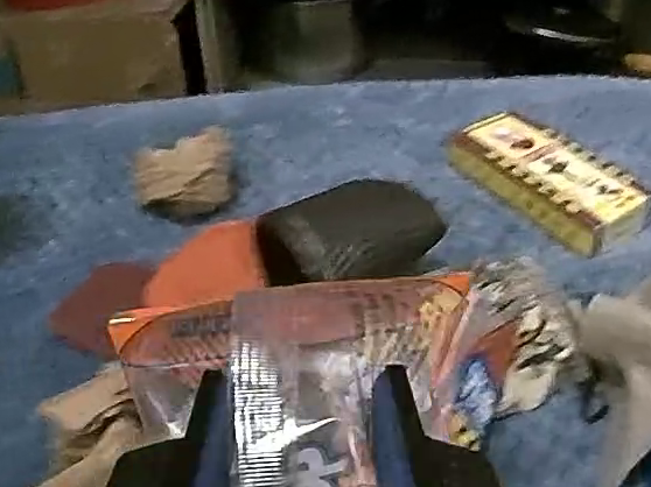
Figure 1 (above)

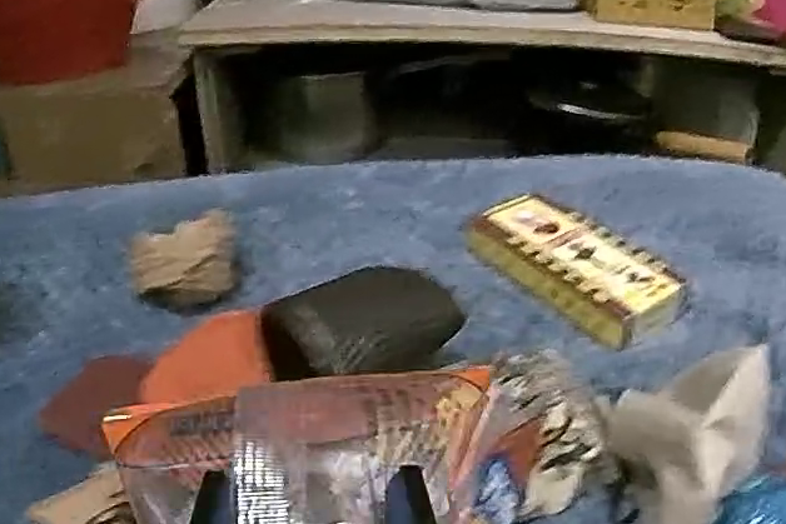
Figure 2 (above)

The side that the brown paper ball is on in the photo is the left.
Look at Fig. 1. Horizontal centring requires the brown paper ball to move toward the right.
